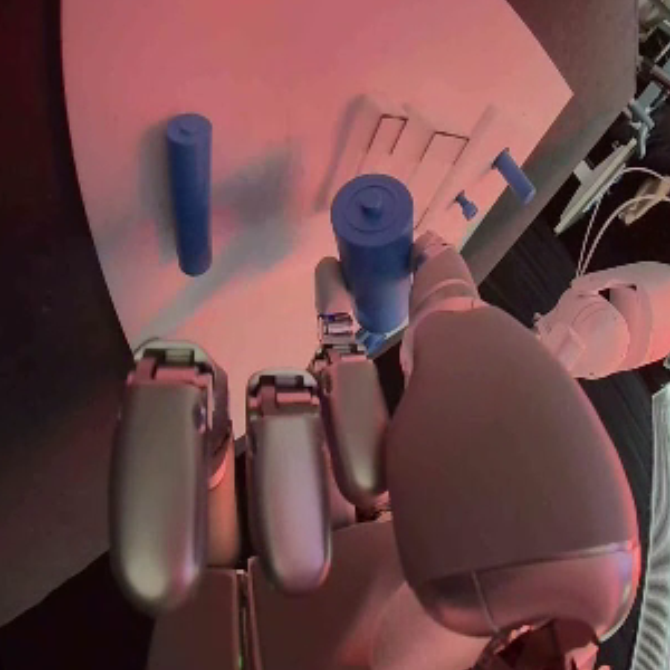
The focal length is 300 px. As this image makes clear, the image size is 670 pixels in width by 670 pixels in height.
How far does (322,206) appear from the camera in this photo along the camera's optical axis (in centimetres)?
16.2

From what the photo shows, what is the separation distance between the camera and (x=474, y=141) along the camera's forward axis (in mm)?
193

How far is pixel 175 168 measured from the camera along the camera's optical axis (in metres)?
0.084

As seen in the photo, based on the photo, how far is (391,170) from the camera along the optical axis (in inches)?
5.88

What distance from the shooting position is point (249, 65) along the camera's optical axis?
0.279ft

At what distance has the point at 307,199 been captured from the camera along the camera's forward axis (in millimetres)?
151

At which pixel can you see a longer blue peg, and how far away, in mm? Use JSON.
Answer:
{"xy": [188, 188], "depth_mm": 89}

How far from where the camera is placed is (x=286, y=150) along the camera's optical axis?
121 millimetres

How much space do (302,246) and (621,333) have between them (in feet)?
1.181

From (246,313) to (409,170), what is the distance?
0.120 metres

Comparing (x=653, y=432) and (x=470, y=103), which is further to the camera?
(x=653, y=432)

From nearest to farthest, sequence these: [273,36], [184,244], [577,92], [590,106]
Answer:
[273,36], [184,244], [577,92], [590,106]

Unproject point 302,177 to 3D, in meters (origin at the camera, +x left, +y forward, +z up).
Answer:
(0.017, 0.138, 0.060)

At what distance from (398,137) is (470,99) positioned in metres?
0.072

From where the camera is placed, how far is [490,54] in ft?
0.433

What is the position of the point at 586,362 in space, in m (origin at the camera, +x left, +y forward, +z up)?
(-0.291, 0.268, -0.026)

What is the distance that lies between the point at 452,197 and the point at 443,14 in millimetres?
146

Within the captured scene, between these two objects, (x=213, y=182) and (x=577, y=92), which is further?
(x=577, y=92)
